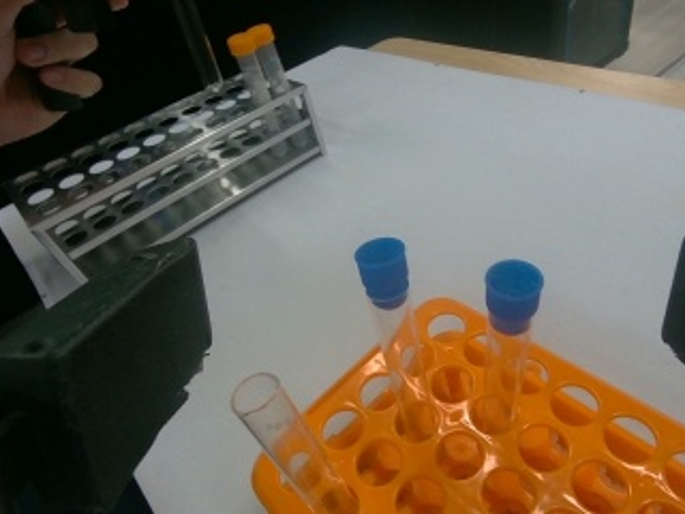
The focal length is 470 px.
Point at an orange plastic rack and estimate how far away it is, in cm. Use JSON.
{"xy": [594, 455], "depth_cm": 16.9}
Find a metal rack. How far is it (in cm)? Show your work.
Location: (110, 200)
Edges: (36, 236), (309, 103)
Size in the image = sqrt((309 - 36)^2 + (236 - 103)^2) = 304 px
Actual size: about 24.1 cm
Depth = focal length * actual size / size in the image = 470 * 24.1 / 304 = 37.3 cm
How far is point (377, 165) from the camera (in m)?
0.436
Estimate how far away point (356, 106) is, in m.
0.542
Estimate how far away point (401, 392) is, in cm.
18.0
